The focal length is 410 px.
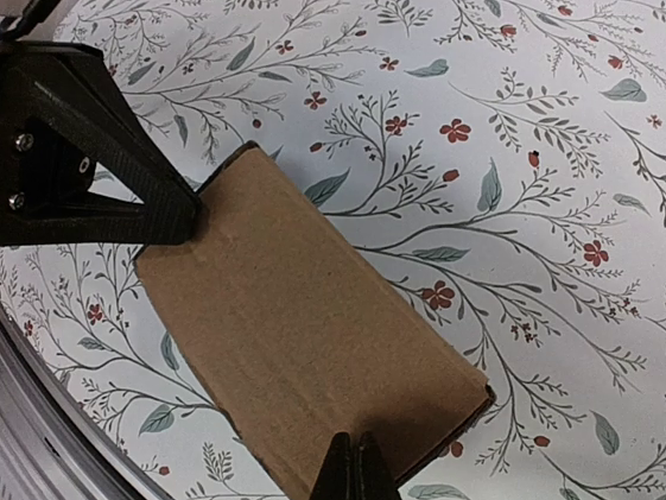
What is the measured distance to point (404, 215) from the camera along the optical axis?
21.6cm

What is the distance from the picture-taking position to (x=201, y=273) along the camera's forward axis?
4.76 inches

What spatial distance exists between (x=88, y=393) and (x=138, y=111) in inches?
8.94

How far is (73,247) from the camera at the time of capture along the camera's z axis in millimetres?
281

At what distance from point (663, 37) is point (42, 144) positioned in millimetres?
368

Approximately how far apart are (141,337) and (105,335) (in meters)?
0.036

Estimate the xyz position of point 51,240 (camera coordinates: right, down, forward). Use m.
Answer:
(-0.096, -0.003, 0.115)

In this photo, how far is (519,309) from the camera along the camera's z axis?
187 millimetres

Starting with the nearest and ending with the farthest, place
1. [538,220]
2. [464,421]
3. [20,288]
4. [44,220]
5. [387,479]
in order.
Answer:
[387,479] < [464,421] < [44,220] < [538,220] < [20,288]

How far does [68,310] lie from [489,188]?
307 mm

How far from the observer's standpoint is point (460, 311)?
0.195 metres

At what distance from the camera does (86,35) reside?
38.1 cm

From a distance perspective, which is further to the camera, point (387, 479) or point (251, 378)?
point (251, 378)

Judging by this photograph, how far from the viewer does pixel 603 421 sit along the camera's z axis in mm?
159

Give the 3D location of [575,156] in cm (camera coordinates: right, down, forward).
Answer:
(13.7, -5.3, 19.7)

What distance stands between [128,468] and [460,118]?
0.308 m

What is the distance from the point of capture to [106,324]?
0.252 meters

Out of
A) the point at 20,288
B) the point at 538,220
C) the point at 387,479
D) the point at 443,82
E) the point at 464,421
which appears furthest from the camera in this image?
the point at 20,288

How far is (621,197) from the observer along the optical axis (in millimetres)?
184

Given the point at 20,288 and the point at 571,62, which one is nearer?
the point at 571,62

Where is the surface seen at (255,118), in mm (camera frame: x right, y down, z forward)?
(-53, -89, 262)

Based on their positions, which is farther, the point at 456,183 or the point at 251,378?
the point at 456,183
